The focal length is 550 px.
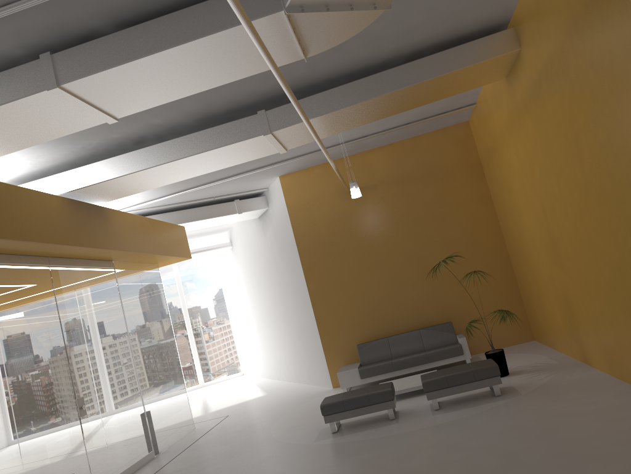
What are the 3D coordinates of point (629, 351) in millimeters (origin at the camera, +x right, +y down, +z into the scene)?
(3366, 1225, 5859)

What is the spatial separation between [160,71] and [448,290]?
7576 millimetres

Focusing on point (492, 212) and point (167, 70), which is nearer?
point (167, 70)

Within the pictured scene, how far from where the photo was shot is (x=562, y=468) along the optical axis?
4.36 meters

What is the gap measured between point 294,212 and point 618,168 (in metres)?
7.22

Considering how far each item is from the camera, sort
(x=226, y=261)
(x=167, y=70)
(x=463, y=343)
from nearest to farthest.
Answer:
(x=167, y=70) < (x=463, y=343) < (x=226, y=261)

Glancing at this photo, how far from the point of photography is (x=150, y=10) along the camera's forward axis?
4660mm

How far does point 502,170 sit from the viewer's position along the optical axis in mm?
9303

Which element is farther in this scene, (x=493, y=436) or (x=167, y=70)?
(x=493, y=436)

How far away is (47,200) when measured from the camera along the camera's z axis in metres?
7.02

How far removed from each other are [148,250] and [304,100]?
4213mm

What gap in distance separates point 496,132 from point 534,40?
2976 millimetres

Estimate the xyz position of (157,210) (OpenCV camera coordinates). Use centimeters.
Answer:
(-338, -57, 1170)

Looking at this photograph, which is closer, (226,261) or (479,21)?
(479,21)

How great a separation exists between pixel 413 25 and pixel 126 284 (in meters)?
6.32

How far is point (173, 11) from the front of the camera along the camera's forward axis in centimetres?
475

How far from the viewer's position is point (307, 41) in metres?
5.08

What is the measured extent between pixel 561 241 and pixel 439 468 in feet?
11.8

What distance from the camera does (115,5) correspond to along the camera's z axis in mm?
4462

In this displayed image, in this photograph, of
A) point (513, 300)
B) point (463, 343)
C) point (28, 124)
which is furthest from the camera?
point (513, 300)

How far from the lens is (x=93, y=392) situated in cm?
773

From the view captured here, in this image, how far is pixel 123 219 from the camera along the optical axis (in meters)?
8.91

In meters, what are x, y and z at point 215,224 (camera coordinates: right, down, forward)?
(-2.37, -0.28, 12.91)
